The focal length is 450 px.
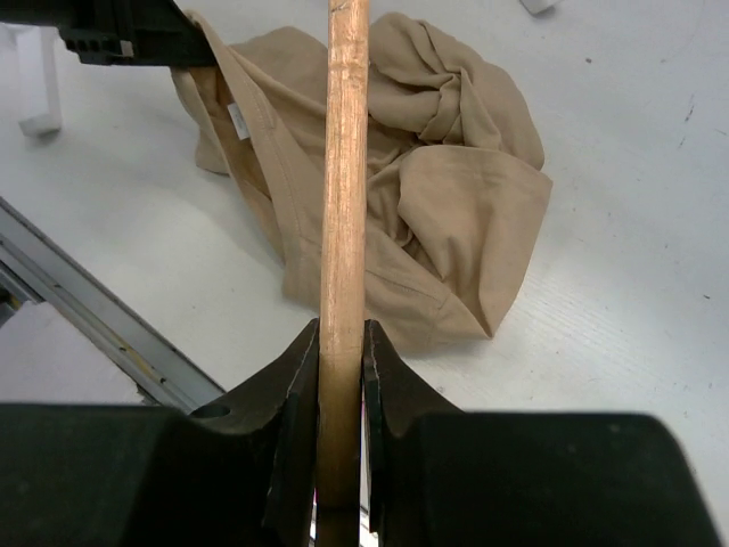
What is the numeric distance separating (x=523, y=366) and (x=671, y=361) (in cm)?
11.7

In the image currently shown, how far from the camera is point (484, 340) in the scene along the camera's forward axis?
14.70 inches

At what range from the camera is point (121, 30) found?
295 mm

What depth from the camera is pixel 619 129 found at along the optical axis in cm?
43.2

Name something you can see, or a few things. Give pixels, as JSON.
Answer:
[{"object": "wooden hanger", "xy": [342, 171]}]

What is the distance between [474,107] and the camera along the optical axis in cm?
35.4

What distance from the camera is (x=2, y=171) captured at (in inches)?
18.97

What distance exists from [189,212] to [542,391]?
36.4cm

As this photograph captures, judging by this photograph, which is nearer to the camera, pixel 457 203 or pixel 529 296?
pixel 457 203

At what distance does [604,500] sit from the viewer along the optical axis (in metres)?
0.031

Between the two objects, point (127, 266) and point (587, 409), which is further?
point (127, 266)

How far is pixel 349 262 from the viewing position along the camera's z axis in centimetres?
11.2

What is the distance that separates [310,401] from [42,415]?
0.067 m

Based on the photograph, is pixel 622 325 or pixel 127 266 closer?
pixel 622 325

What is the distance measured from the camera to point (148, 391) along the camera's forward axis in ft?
1.259

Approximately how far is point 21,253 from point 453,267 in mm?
434

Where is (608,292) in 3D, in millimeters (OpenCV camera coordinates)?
(208, 10, 378)

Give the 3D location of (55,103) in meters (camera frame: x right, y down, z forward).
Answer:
(-0.351, -0.201, 0.499)
